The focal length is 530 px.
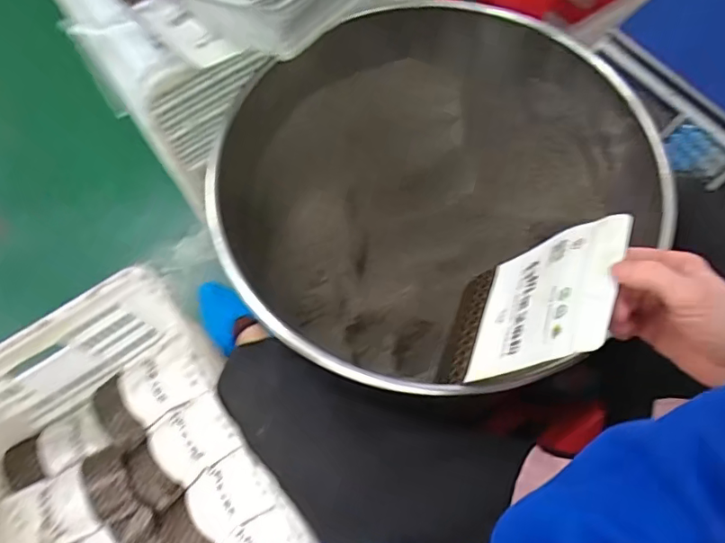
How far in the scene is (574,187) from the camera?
2.631 feet

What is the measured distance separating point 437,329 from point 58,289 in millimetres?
827

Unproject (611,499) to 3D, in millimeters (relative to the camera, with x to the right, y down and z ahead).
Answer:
(120, 110, 253)

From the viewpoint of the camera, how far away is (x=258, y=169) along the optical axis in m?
0.790

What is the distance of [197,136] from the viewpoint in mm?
617

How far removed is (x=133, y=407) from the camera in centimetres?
88.9

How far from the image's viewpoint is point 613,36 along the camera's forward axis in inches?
31.67

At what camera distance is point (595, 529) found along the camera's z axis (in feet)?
0.823

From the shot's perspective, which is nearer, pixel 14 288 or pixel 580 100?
pixel 580 100

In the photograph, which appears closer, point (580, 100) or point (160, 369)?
point (580, 100)

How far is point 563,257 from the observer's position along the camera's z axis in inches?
18.34

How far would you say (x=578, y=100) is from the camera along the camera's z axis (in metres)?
0.785

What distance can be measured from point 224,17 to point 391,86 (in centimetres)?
35.2

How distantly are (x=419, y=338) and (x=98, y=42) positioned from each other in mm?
592

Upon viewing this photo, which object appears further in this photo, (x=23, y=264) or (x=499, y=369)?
(x=23, y=264)

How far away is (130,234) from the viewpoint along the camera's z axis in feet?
3.566

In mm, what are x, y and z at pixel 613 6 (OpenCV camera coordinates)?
(487, -514, 1021)

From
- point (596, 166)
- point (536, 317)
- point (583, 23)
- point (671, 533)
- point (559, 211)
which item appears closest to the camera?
point (671, 533)

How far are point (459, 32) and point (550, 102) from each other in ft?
0.567

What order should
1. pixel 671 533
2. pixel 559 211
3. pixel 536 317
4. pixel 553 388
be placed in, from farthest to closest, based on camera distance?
pixel 559 211
pixel 553 388
pixel 536 317
pixel 671 533

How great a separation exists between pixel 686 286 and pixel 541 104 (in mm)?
518

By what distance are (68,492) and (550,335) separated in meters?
0.802

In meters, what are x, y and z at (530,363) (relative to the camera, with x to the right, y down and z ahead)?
(0.135, 0.074, 0.423)
